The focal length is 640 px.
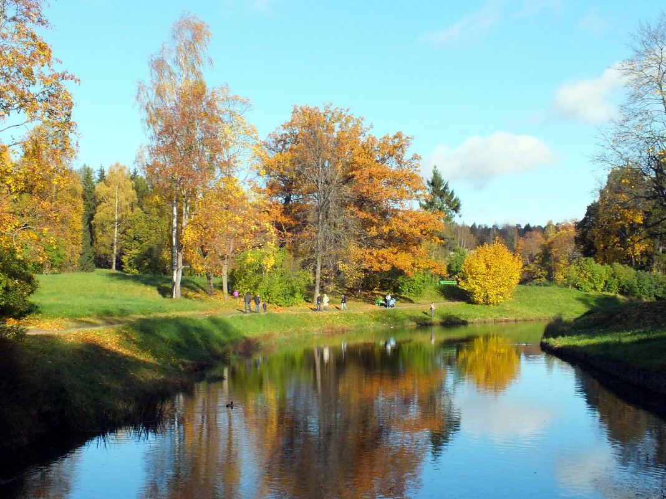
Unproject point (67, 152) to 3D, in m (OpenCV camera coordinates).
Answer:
(-8.94, -3.26, 21.53)

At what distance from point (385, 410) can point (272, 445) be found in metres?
5.24

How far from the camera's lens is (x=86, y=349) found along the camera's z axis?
72.3 feet

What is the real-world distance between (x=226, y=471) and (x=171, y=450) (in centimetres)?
235

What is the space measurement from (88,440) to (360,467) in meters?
7.38

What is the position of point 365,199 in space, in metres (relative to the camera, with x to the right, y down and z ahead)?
(2.94, -4.53, 57.34)

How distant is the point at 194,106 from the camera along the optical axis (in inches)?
1642

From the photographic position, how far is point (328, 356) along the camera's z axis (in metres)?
33.1

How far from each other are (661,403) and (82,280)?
4720cm

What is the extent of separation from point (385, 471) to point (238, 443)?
13.6 feet

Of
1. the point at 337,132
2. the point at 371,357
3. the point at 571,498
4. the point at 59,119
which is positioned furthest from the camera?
the point at 337,132

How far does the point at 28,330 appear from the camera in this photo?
2433 cm

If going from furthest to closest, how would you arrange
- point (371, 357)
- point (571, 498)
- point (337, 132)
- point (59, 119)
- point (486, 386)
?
point (337, 132)
point (371, 357)
point (486, 386)
point (59, 119)
point (571, 498)

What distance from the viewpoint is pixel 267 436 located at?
55.1 feet

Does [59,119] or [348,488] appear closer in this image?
[348,488]

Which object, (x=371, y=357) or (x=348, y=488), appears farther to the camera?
(x=371, y=357)

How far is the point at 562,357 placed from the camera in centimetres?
3306

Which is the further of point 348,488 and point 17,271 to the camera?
point 17,271

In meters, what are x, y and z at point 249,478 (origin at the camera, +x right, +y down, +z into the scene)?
(-1.76, 4.82, 13.42)

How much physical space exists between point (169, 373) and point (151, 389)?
2.70 metres

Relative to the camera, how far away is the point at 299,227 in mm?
55281

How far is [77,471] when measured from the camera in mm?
14102

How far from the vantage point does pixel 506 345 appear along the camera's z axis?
3875cm
